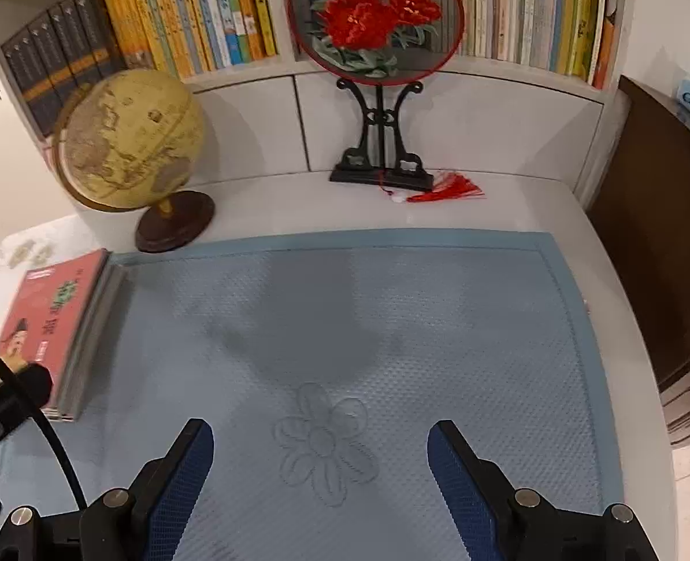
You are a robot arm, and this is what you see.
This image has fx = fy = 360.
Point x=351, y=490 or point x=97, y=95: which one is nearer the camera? Point x=351, y=490.
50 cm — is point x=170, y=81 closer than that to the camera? Yes.
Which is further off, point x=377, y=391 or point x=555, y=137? Point x=555, y=137.
